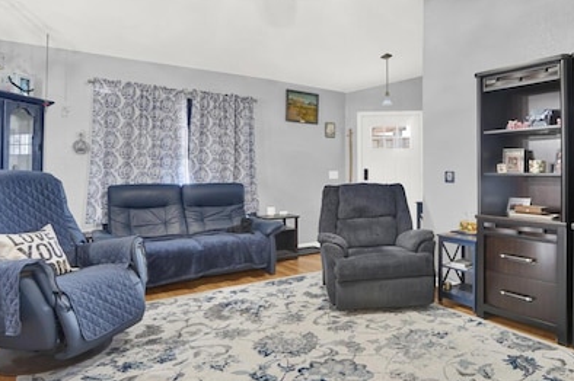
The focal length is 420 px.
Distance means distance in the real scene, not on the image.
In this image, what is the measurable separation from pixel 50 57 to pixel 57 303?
10.6 ft

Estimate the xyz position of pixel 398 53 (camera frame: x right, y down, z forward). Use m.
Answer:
(1.38, -1.70, 4.91)

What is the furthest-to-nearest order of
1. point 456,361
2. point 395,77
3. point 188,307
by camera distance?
point 395,77
point 188,307
point 456,361

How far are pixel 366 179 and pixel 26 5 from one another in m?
4.28

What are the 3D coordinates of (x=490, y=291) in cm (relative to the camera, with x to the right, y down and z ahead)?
(155, 76, 305)

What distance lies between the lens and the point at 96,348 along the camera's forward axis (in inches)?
113

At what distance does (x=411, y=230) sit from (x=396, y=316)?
84 cm

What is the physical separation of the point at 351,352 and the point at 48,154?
3.79 metres

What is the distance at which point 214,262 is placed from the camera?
4396mm

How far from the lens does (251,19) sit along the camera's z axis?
4.30 m

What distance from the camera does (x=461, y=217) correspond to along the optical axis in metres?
3.65

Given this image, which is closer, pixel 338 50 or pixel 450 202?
pixel 450 202

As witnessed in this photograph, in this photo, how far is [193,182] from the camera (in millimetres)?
5359

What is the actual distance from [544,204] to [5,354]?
12.5 feet

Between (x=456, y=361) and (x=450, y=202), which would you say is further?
(x=450, y=202)

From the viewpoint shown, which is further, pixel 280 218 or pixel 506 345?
pixel 280 218

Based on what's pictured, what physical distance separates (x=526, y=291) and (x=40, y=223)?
11.1ft

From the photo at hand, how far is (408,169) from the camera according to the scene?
5555 millimetres

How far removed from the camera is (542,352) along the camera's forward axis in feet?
8.13

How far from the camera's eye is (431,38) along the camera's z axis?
388cm

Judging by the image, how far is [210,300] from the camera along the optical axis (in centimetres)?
380

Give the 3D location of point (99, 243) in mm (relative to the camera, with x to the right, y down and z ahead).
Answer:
(-1293, 360, 3209)

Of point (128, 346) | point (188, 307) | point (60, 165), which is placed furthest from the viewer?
point (60, 165)
